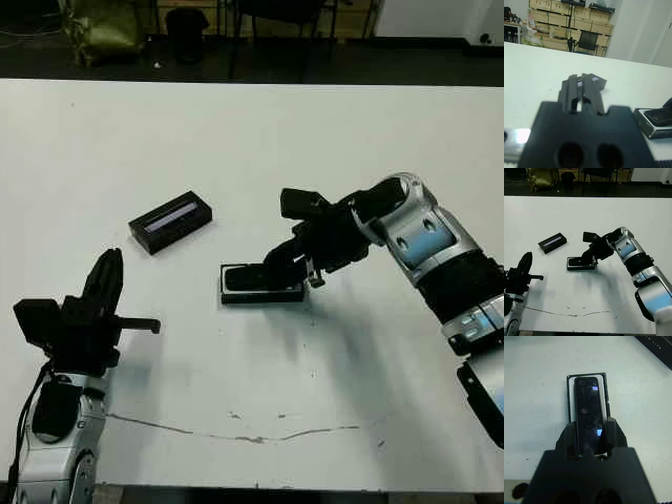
Work out how far the box at (668, 130) is from the camera's viewpoint.
A. 0.17 meters
B. 0.10 meters
=> A
How far off is pixel (642, 50) from whoever took this picture?
A. 3.16 meters
B. 2.21 meters
=> B
I need the actual distance from pixel (642, 50) to the box at (668, 130), not the on-screen one.
A. 2.39 meters
B. 3.37 meters
C. 6.70 meters
D. 4.75 meters
=> A
Let me know the depth of pixel (619, 42).
A. 1.51 meters
B. 2.27 meters
=> B
What's the camera's distance to pixel (589, 69)?
A. 0.90 meters
B. 0.41 meters
=> B
Where along the depth axis is pixel (561, 15), counting from the camera?
A. 3.88 meters
B. 2.32 meters
=> B
Find which of pixel (540, 67) and pixel (576, 45) lies farther from the camera.
A. pixel (540, 67)
B. pixel (576, 45)
=> B
